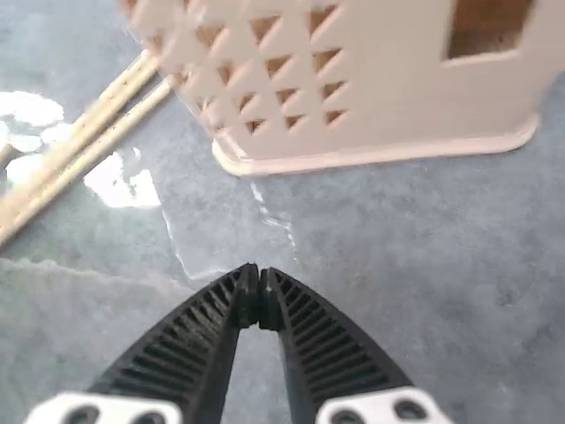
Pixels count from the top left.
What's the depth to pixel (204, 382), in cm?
8.0
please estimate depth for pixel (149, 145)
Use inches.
8.2
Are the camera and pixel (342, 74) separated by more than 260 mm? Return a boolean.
false
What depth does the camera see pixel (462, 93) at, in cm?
14.0
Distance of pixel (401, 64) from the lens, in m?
0.126
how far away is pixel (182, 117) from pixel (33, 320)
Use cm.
11.9
